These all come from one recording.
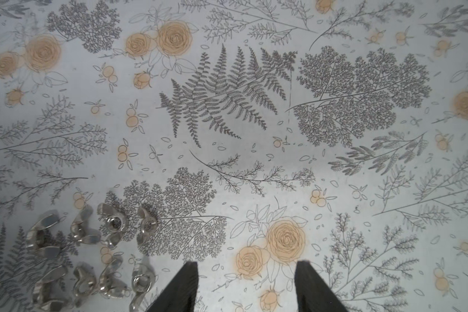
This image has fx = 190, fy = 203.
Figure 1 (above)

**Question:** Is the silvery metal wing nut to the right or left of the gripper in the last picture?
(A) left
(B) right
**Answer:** A

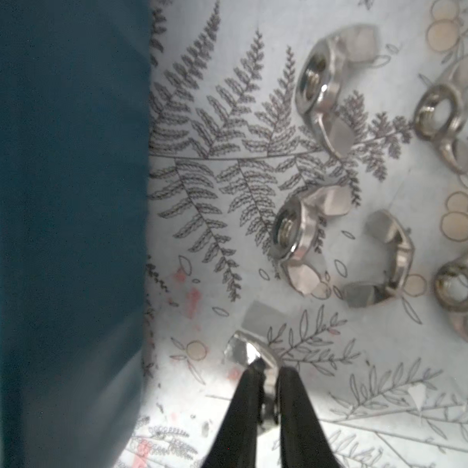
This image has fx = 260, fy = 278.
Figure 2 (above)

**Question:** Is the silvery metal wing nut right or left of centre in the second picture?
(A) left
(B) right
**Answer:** B

